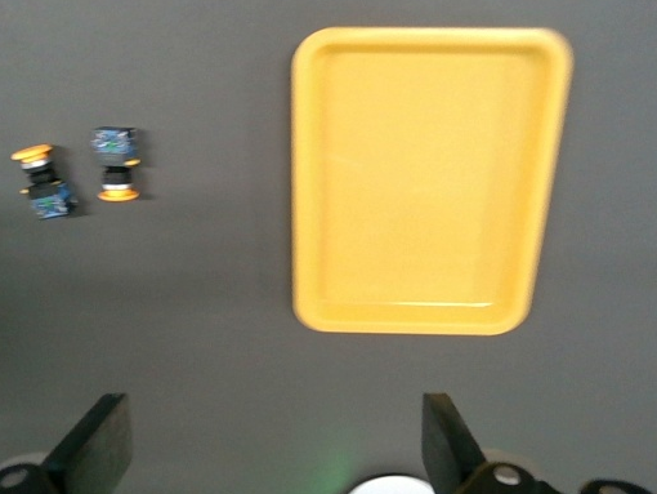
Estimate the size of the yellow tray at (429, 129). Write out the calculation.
Real size ≈ 33.2 cm
Edge pixels: (432, 29), (432, 333)
Size in the image = 333 - 29 = 304 px
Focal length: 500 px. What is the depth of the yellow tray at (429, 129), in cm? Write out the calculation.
Distance from the camera = focal length * real size / size in the image = 500 * 33.2 / 304 = 54.6 cm
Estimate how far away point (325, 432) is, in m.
0.678
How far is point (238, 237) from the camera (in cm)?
58.3
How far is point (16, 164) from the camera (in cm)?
56.7
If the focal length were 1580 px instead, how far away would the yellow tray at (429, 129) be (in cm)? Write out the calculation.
Distance from the camera = focal length * real size / size in the image = 1580 * 33.2 / 304 = 172.6 cm
